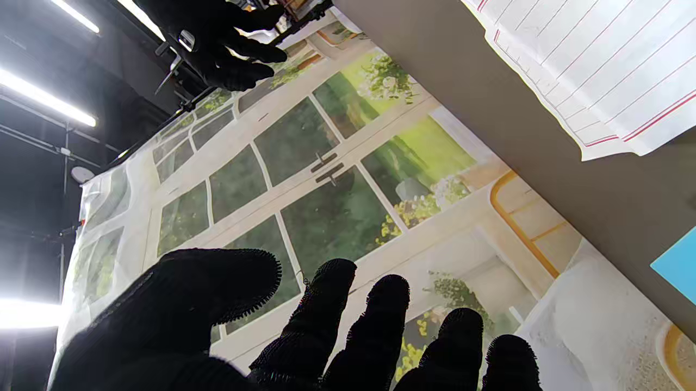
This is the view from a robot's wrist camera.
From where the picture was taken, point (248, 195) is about 73.1 centimetres away.
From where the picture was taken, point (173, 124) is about 107.8 centimetres away.
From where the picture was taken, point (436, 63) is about 52.6 centimetres away.
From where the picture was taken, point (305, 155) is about 71.7 centimetres away.
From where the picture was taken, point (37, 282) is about 207.2 centimetres away.
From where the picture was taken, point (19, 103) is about 243.6 centimetres away.
